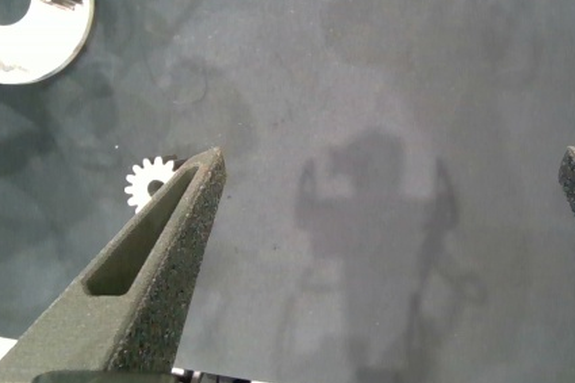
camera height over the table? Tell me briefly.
It's 36.1 centimetres up.
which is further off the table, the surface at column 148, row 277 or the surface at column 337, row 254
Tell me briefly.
It's the surface at column 148, row 277.
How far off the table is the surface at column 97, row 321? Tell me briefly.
It's 29.4 centimetres up.
